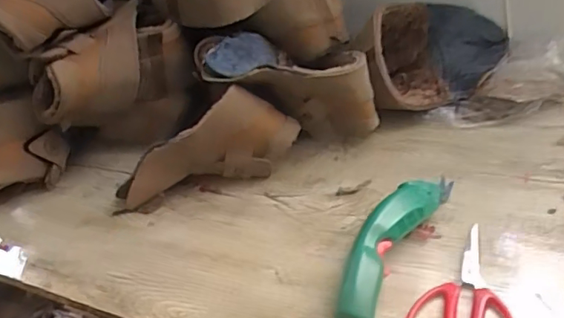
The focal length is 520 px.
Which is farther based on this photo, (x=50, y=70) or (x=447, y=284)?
(x=50, y=70)

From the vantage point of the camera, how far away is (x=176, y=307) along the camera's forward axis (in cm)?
55.0

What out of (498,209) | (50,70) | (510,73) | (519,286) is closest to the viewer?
(519,286)

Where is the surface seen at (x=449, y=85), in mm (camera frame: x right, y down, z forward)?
(252, -110, 777)

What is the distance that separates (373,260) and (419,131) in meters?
0.30

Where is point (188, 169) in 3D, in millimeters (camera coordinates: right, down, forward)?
(-123, 14, 674)

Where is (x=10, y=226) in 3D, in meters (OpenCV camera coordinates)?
(-0.373, 0.092, 0.708)

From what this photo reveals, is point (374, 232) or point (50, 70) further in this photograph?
point (50, 70)

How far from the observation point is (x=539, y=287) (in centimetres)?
49.8

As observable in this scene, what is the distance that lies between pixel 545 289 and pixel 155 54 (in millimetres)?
588

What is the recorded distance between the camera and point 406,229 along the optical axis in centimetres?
55.5

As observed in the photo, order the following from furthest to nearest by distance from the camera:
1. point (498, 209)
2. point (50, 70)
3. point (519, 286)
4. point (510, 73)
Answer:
point (510, 73) → point (50, 70) → point (498, 209) → point (519, 286)

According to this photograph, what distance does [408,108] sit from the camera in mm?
754

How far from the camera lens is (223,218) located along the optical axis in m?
0.66

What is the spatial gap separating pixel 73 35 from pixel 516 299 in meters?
0.65

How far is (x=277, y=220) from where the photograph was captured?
645mm

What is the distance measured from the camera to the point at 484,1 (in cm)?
109.3

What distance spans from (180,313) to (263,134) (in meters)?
0.24

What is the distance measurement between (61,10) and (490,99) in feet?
1.95

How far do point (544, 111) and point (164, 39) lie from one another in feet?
1.83

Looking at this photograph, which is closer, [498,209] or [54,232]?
[498,209]

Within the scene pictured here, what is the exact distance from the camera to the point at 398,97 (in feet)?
2.47

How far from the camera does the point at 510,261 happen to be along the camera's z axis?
0.54m
